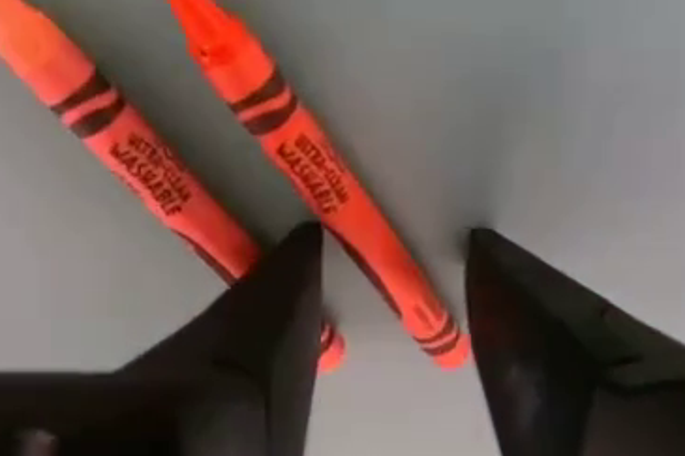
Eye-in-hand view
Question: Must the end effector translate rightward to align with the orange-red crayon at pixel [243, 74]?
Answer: No

